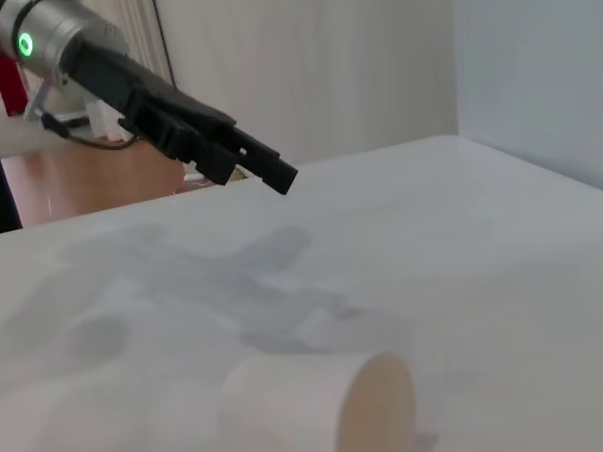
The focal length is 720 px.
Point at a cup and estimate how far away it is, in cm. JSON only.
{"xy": [320, 425], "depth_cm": 31.2}
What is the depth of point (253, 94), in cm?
220.7
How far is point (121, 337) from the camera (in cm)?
52.5
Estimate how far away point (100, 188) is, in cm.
286.6
